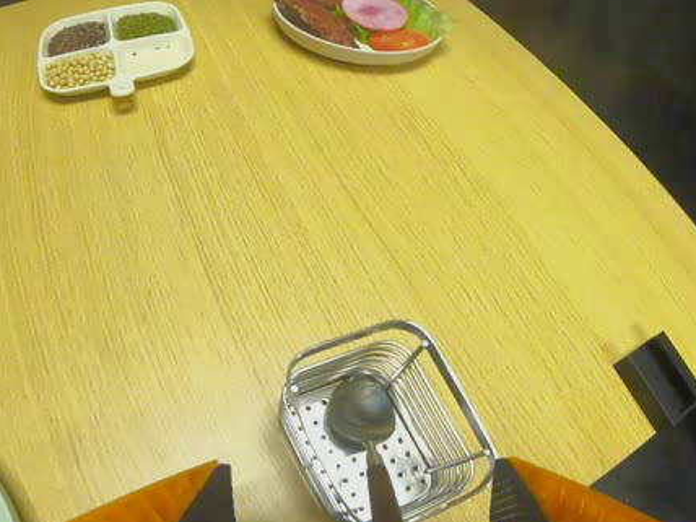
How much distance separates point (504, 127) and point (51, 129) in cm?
45.4

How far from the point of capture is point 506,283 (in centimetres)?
39.9

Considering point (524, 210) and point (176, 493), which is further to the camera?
point (524, 210)

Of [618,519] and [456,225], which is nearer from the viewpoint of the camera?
[618,519]

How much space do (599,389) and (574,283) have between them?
107 millimetres

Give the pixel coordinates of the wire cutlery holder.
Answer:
(420,472)

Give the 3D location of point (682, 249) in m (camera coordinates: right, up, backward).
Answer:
(0.347, 0.013, -0.466)

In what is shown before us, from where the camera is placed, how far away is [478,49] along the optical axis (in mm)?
624

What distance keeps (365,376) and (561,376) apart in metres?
0.155

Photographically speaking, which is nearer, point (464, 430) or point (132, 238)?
point (464, 430)

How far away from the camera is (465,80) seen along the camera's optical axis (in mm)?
566

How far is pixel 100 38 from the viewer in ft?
1.578

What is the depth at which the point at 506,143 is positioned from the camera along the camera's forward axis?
0.506 m

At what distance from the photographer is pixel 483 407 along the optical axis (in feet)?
1.091

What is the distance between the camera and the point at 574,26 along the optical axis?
68.5cm

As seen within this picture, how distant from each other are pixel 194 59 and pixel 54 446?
444 millimetres

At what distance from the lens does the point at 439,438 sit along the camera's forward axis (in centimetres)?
31.0

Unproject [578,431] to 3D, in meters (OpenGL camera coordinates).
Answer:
(0.162, -0.140, -0.329)
